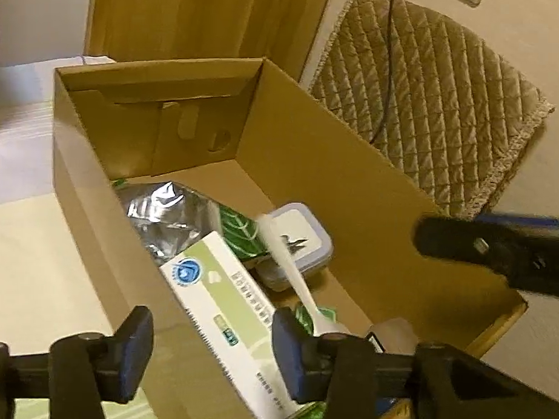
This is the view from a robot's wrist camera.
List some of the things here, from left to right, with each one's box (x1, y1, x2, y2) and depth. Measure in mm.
1. green plastic package: [113, 181, 268, 269], 359 mm
2. white plastic spoon: [256, 215, 349, 336], 353 mm

